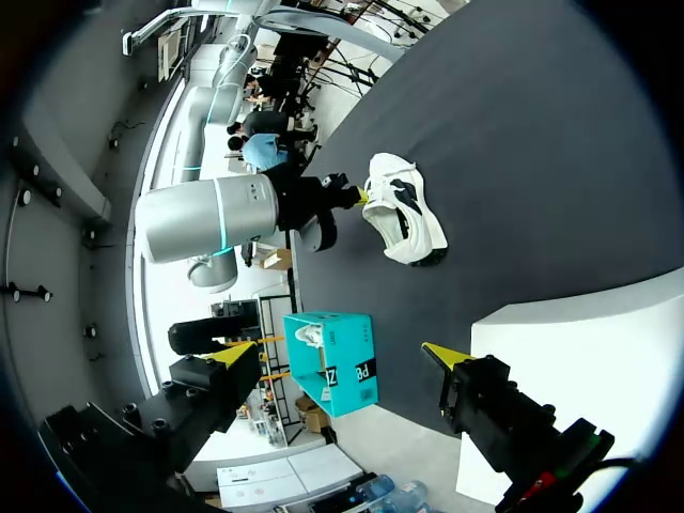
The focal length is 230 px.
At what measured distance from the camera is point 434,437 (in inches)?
46.68

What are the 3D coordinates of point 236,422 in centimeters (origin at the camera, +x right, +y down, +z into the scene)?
(-167.8, 261.6, 269.7)

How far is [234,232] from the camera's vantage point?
25.8cm

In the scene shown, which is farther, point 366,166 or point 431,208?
point 366,166

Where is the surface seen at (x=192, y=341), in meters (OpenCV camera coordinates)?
(-1.450, 0.785, 1.784)

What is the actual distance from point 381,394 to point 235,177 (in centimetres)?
65.9

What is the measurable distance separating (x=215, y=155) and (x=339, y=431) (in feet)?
15.826

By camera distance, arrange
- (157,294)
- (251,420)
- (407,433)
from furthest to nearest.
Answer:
(251,420) → (157,294) → (407,433)

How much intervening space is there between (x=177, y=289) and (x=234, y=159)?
2.313m

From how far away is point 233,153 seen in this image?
3292 mm

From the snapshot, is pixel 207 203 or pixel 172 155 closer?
pixel 207 203

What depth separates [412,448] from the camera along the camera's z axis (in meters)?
1.360

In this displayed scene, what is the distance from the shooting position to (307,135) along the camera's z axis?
2.774 meters

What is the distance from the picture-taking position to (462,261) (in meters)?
0.376

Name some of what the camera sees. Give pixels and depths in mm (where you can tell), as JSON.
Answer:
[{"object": "teal shoebox", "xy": [332, 364], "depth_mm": 550}, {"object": "white box", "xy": [599, 354]}, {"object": "shoe", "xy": [405, 208], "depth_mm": 400}]

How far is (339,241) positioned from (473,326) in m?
0.598

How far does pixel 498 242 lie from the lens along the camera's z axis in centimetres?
30.7

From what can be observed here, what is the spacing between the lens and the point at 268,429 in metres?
2.614
